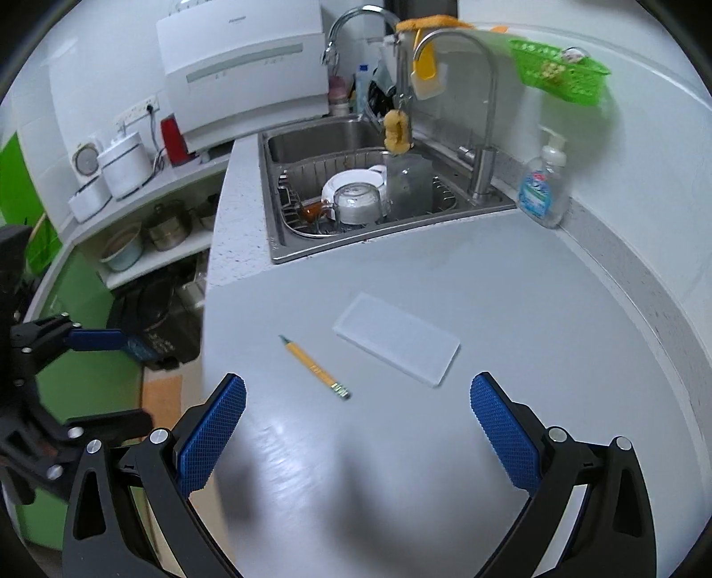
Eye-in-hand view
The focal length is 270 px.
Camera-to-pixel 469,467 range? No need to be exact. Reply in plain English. It's 165 mm away.
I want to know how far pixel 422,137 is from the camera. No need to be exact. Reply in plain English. Estimated at 628 mm.
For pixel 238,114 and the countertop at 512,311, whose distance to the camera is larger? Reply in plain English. The farther one is pixel 238,114.
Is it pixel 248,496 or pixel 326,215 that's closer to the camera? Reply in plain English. The closer one is pixel 248,496.
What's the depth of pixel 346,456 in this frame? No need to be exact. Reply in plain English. Its depth is about 180 mm.
